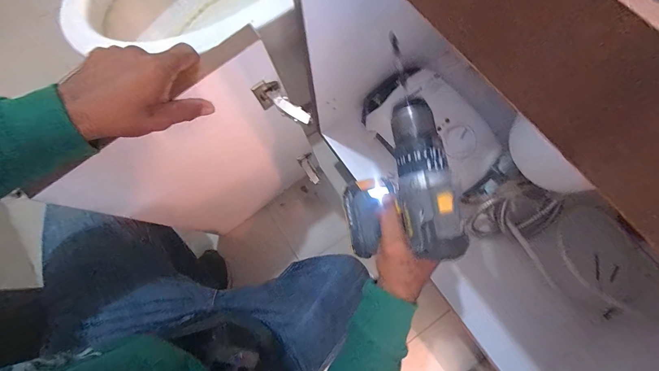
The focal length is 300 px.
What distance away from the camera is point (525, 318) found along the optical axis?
0.533 meters

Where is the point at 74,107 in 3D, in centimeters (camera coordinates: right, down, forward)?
(-24.0, -7.3, 28.6)

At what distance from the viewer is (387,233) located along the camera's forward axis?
12.65 inches

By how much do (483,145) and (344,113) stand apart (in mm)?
283

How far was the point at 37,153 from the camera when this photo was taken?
292 mm

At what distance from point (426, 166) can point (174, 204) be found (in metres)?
0.469

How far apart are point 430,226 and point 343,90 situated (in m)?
0.385

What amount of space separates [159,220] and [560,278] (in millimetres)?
718

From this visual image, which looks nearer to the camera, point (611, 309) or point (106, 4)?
point (611, 309)

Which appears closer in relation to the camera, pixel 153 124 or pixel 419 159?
pixel 419 159

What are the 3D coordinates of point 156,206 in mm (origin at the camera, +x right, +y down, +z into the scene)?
(-298, 35, 523)

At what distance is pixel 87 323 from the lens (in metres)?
0.444

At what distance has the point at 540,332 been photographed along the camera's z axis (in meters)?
0.512

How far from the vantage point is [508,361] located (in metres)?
0.523

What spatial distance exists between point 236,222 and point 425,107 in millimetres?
622

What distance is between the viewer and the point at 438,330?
755 mm

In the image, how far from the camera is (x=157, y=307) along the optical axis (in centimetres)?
48.5

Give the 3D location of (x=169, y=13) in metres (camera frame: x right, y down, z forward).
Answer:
(-0.361, -0.388, 0.685)

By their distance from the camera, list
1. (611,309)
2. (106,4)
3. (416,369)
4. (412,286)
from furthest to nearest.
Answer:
(416,369) > (106,4) > (611,309) > (412,286)

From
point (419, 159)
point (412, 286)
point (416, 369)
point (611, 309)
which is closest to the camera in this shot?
point (419, 159)

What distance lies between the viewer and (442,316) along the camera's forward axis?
0.766 m

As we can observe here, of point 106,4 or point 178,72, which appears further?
point 106,4

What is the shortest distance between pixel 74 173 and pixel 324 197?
55.3 cm
